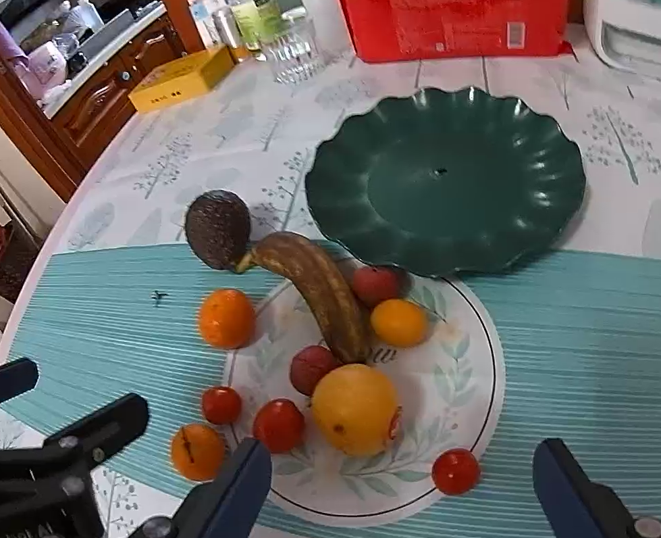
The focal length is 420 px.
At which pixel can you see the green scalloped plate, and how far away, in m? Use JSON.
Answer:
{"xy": [448, 184], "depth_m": 0.346}

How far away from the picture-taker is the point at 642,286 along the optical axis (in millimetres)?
245

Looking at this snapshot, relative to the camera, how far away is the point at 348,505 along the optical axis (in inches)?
8.90

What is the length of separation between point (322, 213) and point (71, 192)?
1321 mm

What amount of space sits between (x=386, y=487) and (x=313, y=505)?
0.163ft

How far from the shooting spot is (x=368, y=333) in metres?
0.28

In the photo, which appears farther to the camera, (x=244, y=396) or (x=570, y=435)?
(x=244, y=396)

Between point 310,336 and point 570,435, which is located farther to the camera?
point 310,336

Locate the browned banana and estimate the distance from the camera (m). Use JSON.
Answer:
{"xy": [320, 288], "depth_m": 0.287}

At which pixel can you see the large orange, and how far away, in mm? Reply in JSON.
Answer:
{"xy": [355, 408], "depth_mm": 215}

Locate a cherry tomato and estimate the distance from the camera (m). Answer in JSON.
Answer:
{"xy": [456, 471], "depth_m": 0.200}

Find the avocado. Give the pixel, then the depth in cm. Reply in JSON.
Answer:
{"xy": [217, 228], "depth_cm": 33.7}

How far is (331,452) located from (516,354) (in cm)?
14.0

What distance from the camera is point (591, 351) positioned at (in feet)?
0.76

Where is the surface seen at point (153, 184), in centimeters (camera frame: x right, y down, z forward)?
(-23.9, -11.9, 51.3)

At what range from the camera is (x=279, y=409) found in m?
0.25

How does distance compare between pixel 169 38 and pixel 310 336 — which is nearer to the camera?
pixel 310 336

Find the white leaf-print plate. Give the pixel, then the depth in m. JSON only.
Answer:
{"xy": [468, 339], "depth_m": 0.266}

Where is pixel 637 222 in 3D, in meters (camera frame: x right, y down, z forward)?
(0.254, -0.050, 0.277)

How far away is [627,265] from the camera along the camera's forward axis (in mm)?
259

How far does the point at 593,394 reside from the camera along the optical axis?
21.7 centimetres

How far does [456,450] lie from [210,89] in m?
0.66

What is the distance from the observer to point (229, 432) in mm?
279
